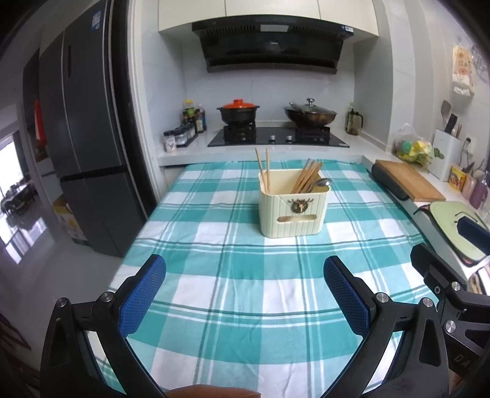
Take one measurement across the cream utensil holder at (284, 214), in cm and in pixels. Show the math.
True size ~ 15.9 cm
Edge pixels: (258, 203), (327, 203)
Size in the image = 327 - 258 = 69 px
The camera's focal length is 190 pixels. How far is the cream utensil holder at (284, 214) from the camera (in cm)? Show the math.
Depth = focal length * true size / size in the image = 190 * 15.9 / 69 = 43.8 cm
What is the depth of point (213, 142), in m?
0.967
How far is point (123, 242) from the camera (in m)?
1.165
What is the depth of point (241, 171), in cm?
77.8
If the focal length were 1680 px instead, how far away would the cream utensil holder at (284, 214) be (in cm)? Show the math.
Depth = focal length * true size / size in the image = 1680 * 15.9 / 69 = 387.1 cm
